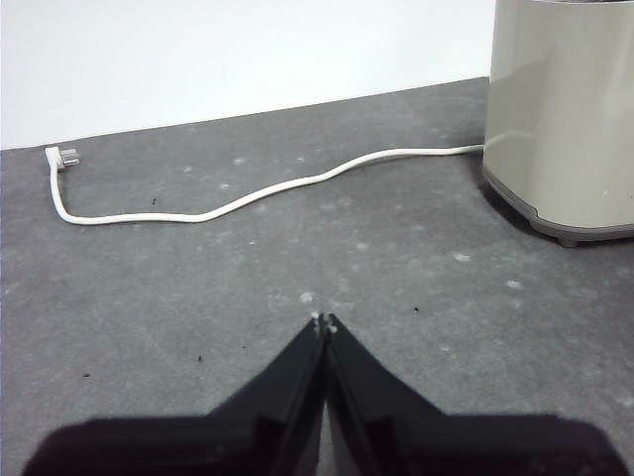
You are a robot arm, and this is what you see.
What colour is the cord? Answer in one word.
White
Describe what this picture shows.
A rounded appliance sits on a speckled countertop with its unplugged cord stretched out to the left, and dark gripper fingers are visible at the bottom.
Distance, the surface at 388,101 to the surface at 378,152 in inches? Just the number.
9.2
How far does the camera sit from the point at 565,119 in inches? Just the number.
11.6
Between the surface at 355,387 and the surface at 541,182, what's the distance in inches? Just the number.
11.4
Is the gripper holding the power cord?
No, the gripper isn't holding the cord.
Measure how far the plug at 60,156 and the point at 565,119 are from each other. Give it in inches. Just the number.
23.8
